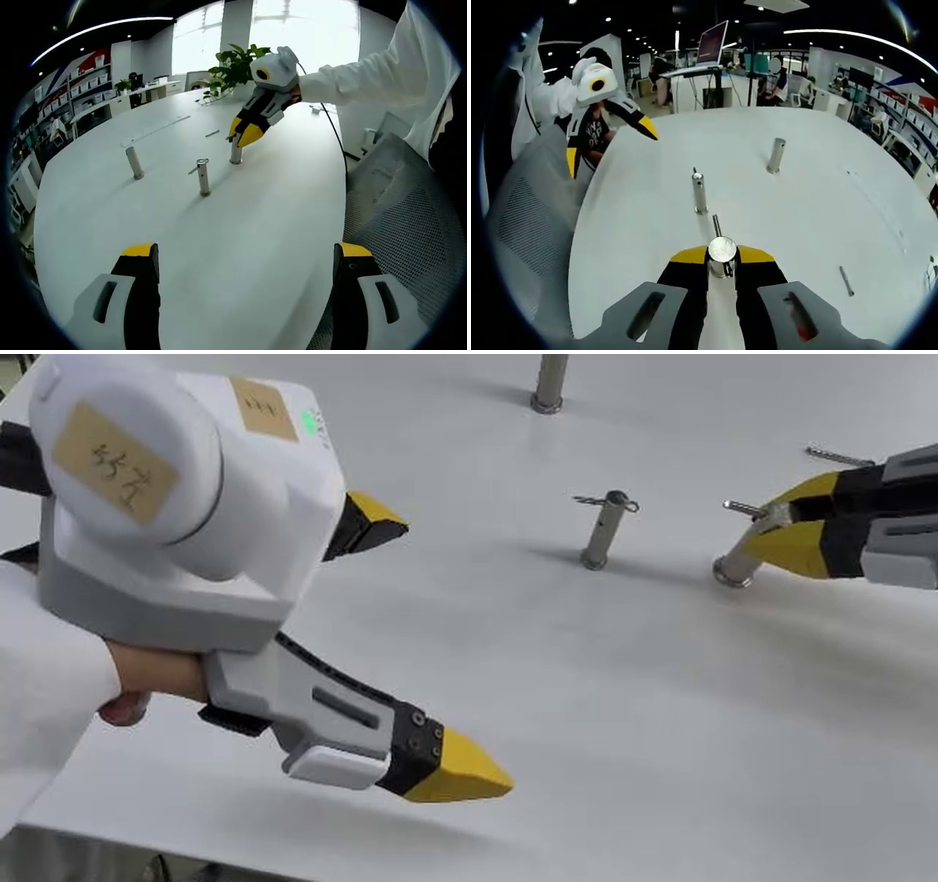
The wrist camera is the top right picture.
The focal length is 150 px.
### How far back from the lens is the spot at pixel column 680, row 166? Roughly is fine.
30 centimeters

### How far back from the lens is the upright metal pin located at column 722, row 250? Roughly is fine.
10 centimeters

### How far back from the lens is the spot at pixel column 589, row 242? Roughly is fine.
16 centimeters

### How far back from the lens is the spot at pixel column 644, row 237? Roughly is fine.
18 centimeters

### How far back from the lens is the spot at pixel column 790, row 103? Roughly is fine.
212 centimeters

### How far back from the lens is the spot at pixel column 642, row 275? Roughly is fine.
14 centimeters

